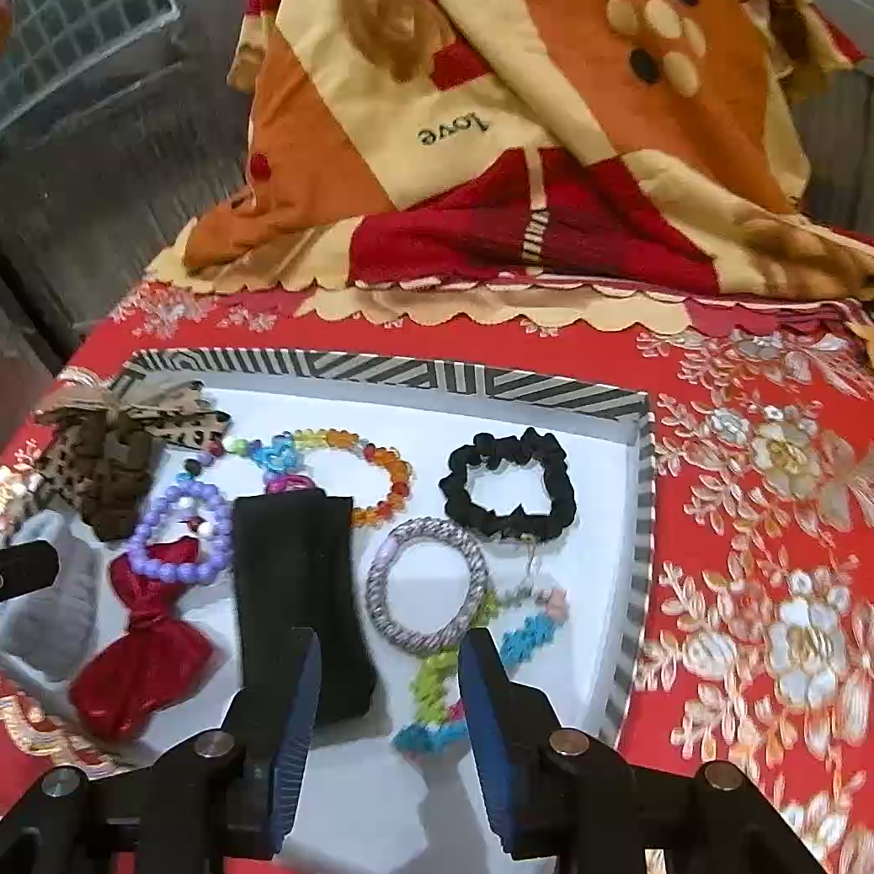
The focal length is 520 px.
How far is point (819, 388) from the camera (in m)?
0.23
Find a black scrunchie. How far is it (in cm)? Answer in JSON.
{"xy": [490, 450], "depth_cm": 24.2}
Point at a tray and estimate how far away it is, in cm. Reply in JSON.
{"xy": [391, 829], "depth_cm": 17.1}
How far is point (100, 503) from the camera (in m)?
0.28
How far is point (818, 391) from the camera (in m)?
0.23
